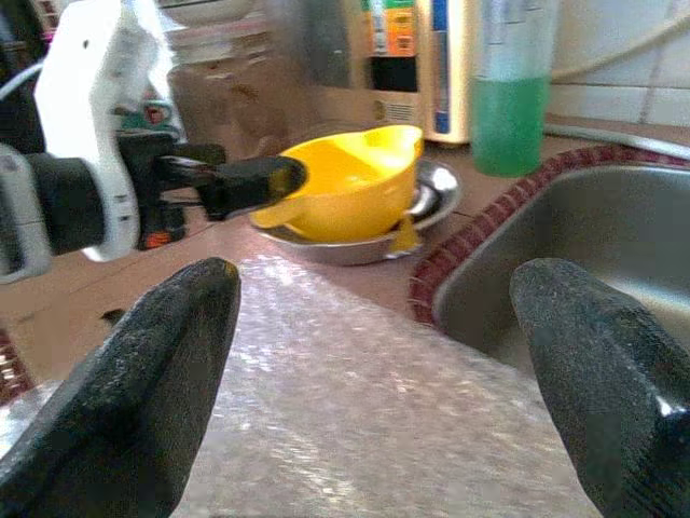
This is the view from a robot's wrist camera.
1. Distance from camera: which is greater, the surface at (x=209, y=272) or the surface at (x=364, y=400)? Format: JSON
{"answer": "surface at (x=364, y=400)"}
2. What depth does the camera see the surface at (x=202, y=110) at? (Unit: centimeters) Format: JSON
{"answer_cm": 44.4}
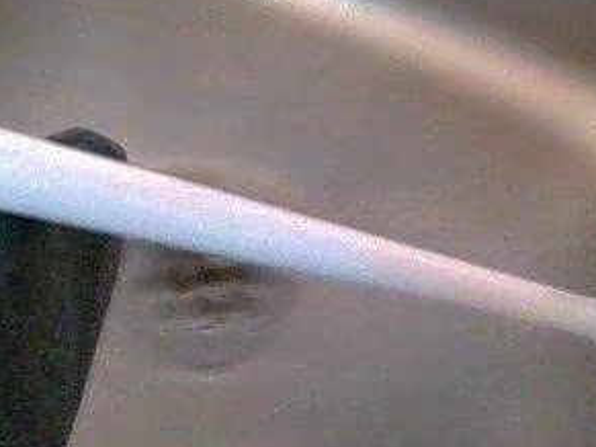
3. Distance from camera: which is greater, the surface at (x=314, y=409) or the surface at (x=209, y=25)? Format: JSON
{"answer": "surface at (x=209, y=25)"}
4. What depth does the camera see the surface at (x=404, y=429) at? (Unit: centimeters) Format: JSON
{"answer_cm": 29.4}
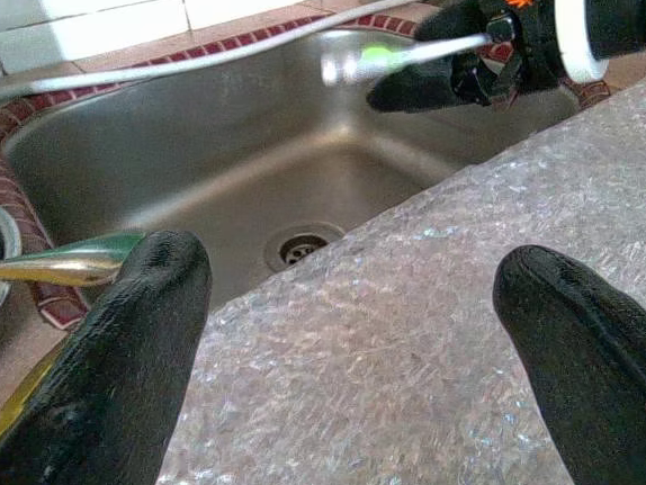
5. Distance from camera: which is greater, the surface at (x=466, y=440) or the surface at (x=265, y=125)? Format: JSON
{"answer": "surface at (x=265, y=125)"}
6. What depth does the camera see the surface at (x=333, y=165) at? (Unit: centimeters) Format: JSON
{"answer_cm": 55.2}
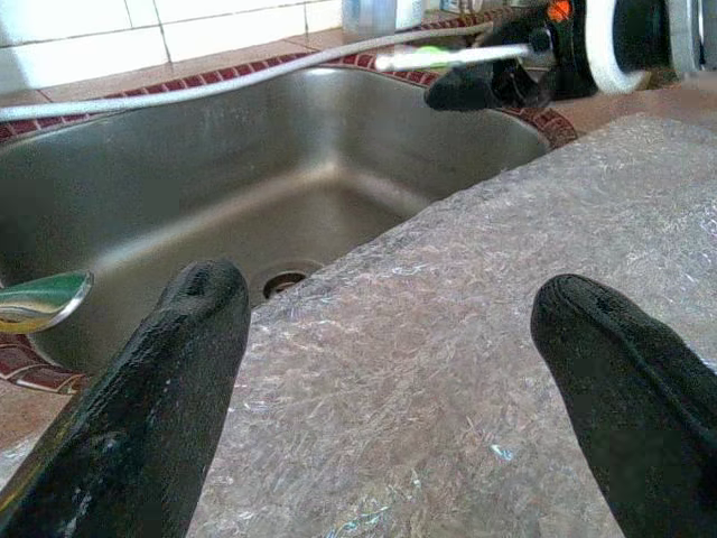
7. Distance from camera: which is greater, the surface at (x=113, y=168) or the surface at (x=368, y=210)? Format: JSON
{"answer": "surface at (x=368, y=210)"}
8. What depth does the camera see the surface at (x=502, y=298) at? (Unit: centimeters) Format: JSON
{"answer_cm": 17.4}
